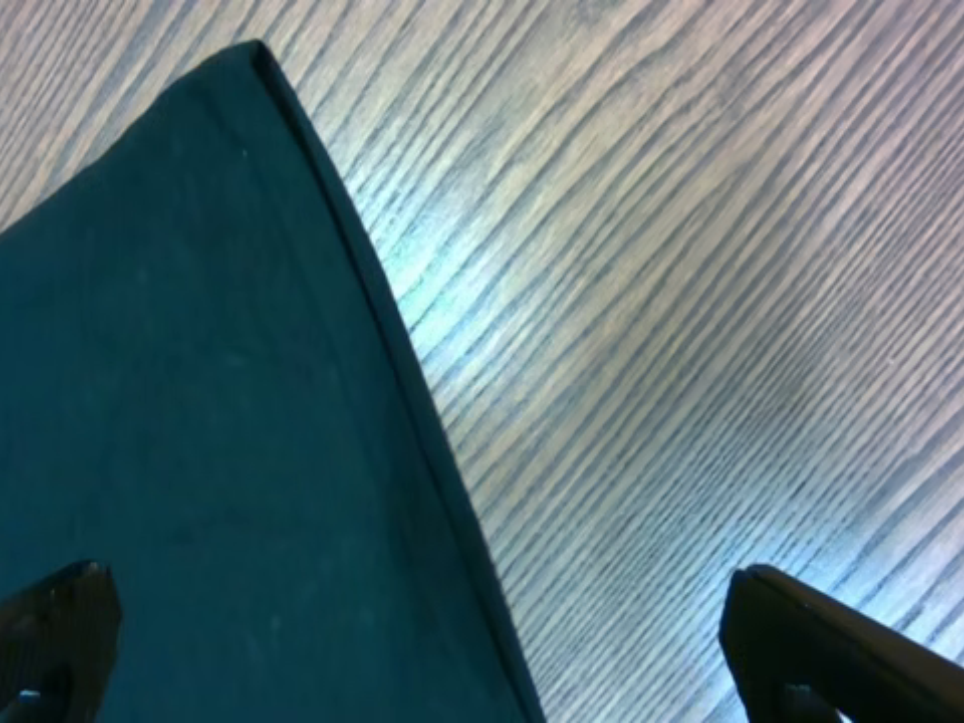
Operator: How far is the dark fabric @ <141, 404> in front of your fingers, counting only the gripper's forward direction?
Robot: 12.7 cm
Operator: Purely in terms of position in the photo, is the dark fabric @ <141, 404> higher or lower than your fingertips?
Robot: higher
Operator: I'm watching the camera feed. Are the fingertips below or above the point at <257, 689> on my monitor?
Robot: above
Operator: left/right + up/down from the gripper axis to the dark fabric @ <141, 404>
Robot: left by 9.8 cm and down by 3.7 cm
